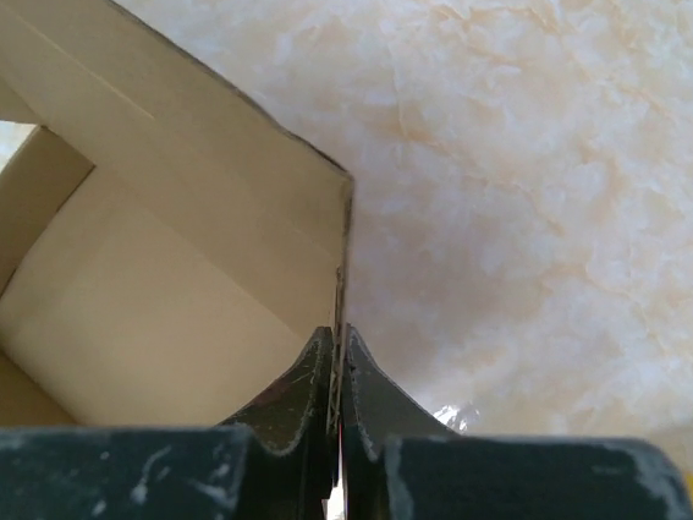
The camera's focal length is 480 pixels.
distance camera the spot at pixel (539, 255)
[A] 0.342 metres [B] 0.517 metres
A
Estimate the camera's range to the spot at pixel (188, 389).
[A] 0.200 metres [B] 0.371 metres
B
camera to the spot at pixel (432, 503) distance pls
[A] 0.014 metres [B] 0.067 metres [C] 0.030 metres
C
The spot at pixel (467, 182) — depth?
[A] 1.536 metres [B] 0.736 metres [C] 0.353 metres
C
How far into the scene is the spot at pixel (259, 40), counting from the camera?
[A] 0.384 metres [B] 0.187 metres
A
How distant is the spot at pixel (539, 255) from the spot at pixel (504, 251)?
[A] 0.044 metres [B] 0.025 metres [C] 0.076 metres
B
